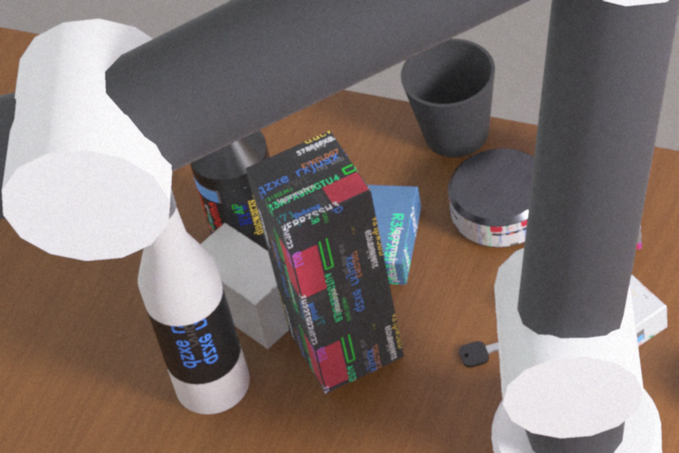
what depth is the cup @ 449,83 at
Roughly 5.7 ft
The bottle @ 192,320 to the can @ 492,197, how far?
Roughly 1.0 ft
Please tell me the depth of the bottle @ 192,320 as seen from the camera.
Roughly 4.9 ft
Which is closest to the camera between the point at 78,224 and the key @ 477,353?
The point at 78,224
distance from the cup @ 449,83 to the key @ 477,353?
Roughly 0.9 ft
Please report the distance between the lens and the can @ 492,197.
Roughly 5.4 ft
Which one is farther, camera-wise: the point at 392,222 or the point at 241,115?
The point at 392,222
